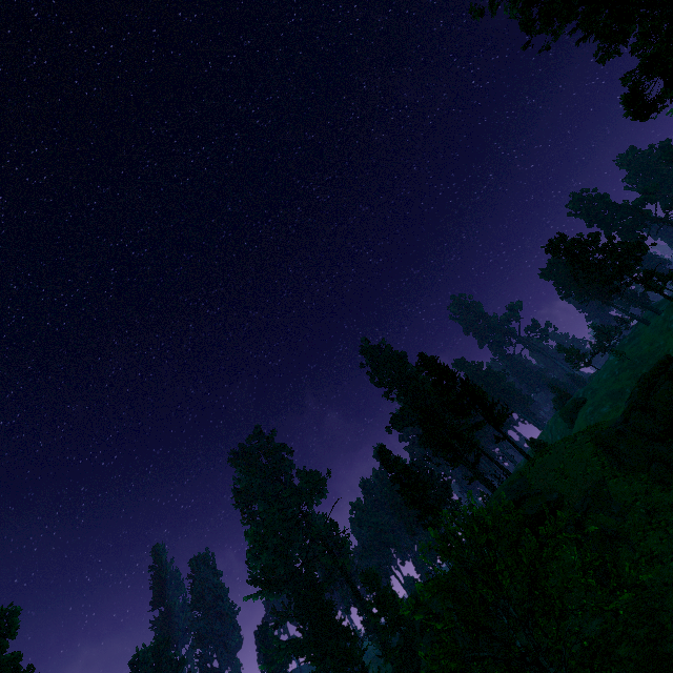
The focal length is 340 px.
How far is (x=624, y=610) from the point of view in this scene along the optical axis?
61.1 ft

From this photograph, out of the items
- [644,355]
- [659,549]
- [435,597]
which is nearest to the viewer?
[659,549]

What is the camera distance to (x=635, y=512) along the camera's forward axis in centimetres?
2109

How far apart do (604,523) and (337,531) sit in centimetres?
5556

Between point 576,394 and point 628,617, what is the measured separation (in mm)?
67163

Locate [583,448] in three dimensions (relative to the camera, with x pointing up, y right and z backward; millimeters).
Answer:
(-8887, 19568, -26703)

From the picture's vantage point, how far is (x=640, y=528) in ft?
66.4

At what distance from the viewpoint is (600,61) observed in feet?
79.8

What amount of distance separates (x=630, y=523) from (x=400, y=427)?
1983 inches

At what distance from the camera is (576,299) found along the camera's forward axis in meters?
78.2

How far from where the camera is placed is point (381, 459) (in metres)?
49.5

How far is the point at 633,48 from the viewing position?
21.5m

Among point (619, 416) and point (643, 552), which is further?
point (619, 416)

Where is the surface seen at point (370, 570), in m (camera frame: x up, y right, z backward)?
(-40.98, 5.99, -58.94)

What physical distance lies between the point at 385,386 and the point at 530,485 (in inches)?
1461

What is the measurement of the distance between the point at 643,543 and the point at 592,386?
6221 centimetres

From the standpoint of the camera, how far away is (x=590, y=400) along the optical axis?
216ft

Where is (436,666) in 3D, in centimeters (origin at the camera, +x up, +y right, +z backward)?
(-1323, 403, -1351)

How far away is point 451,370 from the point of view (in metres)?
39.2

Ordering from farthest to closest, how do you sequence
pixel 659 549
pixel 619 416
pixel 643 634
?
pixel 619 416
pixel 659 549
pixel 643 634

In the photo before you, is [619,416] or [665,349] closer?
[619,416]

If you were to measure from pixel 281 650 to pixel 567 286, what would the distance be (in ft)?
330
